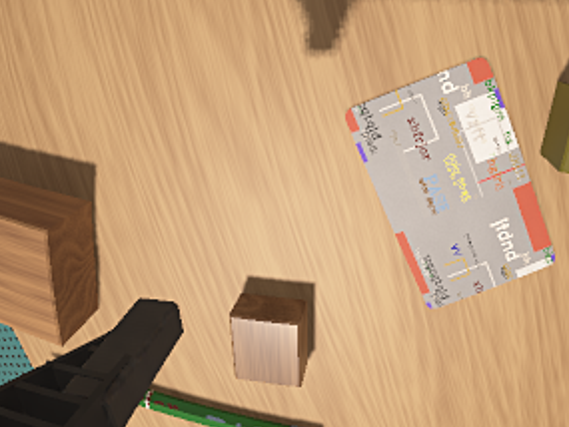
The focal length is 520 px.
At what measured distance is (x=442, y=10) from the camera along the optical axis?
6.31 inches

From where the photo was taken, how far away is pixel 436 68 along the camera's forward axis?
0.550ft

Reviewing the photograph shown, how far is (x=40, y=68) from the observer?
0.201m

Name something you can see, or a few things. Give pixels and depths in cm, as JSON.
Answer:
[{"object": "pencil", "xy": [230, 422], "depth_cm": 23.4}, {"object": "card", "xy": [452, 182], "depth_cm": 18.0}]

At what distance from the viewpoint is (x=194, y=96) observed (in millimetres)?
190

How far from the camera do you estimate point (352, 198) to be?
191mm

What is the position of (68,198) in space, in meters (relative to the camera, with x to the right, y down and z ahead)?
(-0.093, -0.003, 0.214)

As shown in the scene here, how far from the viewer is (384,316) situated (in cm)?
20.6

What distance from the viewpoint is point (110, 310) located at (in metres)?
0.235

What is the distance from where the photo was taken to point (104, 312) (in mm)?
236

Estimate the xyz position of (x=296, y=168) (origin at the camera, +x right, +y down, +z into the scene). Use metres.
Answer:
(0.004, -0.016, 0.191)
